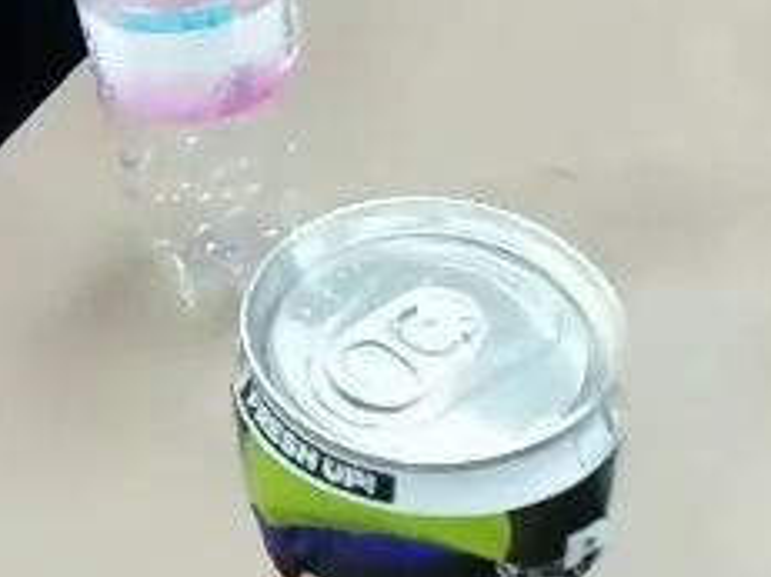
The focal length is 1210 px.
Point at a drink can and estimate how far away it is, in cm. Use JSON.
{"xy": [432, 345], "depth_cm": 16.5}
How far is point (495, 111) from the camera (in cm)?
40.6
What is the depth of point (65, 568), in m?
0.302
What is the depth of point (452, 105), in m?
0.410
